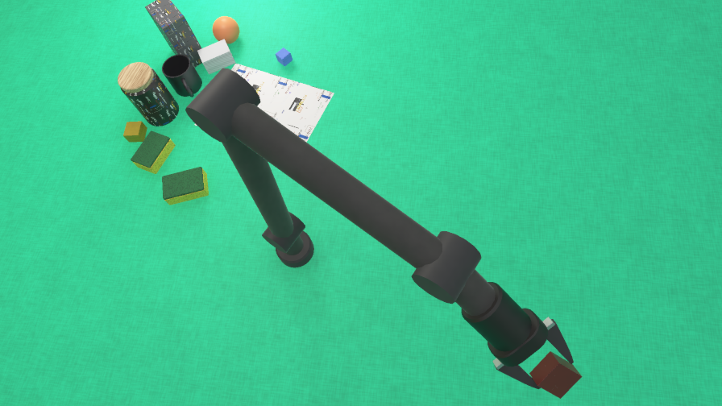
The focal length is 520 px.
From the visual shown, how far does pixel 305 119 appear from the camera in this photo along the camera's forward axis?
1290 millimetres

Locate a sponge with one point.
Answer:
(153, 152)

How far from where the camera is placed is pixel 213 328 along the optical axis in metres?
1.085

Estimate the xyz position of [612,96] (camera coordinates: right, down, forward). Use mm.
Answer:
(584, -249, 1217)

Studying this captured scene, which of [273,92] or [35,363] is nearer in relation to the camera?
[35,363]

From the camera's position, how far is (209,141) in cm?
129.6

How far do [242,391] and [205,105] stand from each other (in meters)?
0.649

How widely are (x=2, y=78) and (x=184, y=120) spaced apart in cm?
59.5

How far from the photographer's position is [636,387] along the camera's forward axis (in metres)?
0.944

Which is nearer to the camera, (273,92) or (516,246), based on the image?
(516,246)

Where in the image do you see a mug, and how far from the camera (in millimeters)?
(185,80), 1307 millimeters

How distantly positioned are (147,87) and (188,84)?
137mm

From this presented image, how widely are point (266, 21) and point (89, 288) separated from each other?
32.61 inches

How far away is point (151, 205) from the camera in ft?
4.051

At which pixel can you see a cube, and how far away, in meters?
(284, 56), 1.350 meters

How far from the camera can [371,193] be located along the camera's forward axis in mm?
616

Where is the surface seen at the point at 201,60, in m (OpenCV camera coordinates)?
(-0.430, -0.382, 1.405)

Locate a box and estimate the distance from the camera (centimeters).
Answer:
(175, 30), 129.0 centimeters

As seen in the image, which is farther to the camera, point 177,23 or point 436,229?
point 177,23

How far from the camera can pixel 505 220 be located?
111.4 cm

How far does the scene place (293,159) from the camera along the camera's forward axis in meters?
0.603
